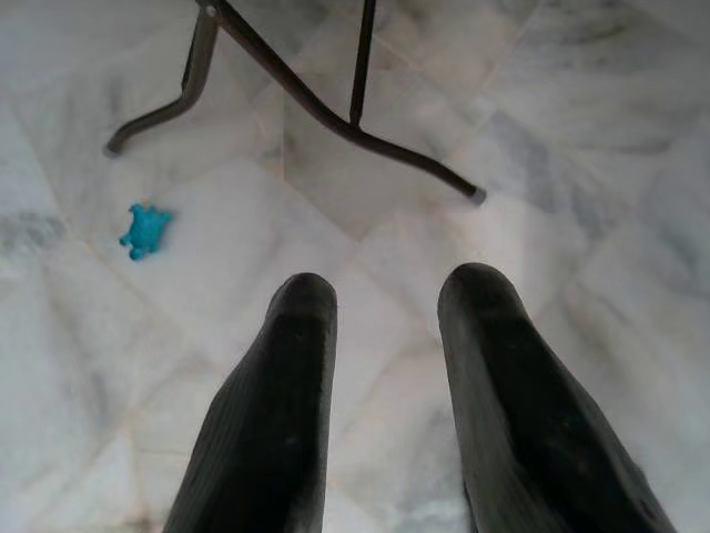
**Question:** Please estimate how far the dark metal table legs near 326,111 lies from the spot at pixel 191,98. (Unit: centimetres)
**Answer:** 19.3 cm

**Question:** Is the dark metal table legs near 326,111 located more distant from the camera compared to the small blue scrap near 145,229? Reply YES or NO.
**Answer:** NO

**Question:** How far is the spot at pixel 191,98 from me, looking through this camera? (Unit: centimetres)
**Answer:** 59.9 cm

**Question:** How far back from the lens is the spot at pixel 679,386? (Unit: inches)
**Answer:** 25.0 in

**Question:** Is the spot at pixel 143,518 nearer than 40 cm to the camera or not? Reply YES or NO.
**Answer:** NO

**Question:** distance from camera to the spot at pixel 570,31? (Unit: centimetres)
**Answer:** 84.2 cm

